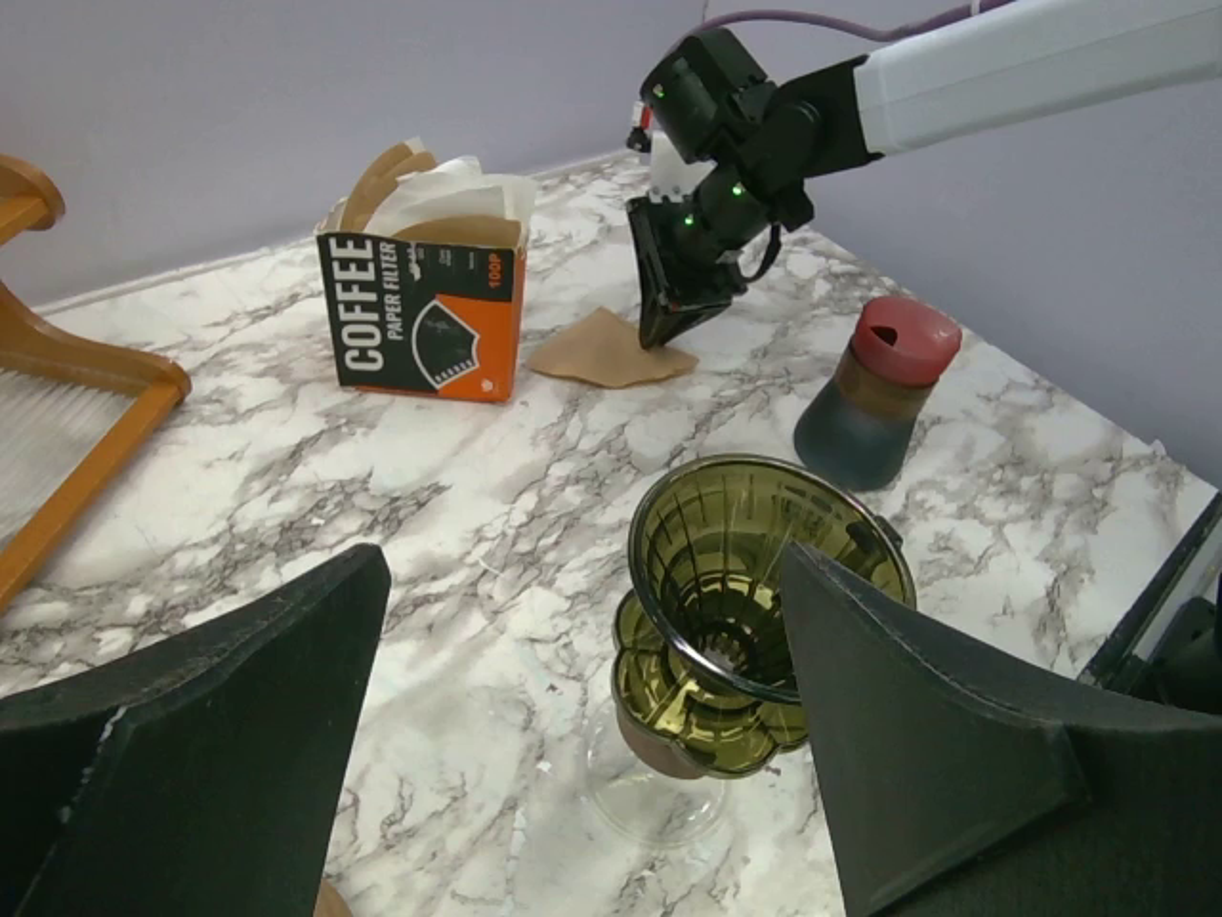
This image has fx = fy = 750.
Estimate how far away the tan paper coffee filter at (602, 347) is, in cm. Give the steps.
True size ~ 13.0 cm
Edges: (550, 336), (694, 367)
Size in pixels = sqrt((694 - 550)**2 + (367 - 336)**2) = 147 px
Depth = focal length * true size / size in pixels = 750 * 13.0 / 147 = 66.3 cm
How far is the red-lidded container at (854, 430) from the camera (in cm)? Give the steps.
True size ~ 6.5 cm
Edges: (837, 373), (918, 413)
Size in pixels = sqrt((918 - 837)**2 + (413 - 373)**2) = 90 px
Depth = focal length * true size / size in pixels = 750 * 6.5 / 90 = 54.2 cm
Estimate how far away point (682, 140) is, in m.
0.500
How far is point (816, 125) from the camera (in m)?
0.433
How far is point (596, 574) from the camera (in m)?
0.505
